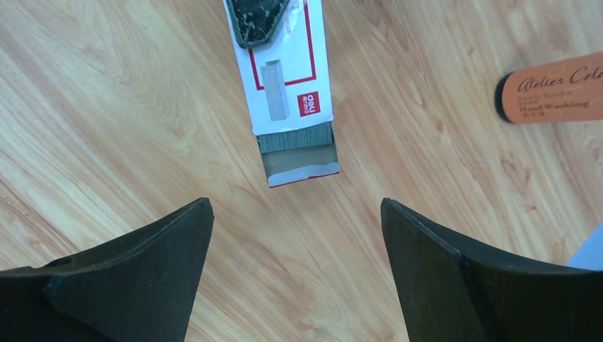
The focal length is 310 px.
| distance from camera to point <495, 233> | 33.8 centimeters |
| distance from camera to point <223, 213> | 23.8 centimeters |
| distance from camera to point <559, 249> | 37.8 centimeters |
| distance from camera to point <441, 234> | 9.6 centimeters |
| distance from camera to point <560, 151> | 36.1 centimeters |
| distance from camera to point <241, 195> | 24.2 centimeters |
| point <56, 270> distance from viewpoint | 6.2 centimeters |
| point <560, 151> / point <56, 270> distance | 47.2 centimeters |
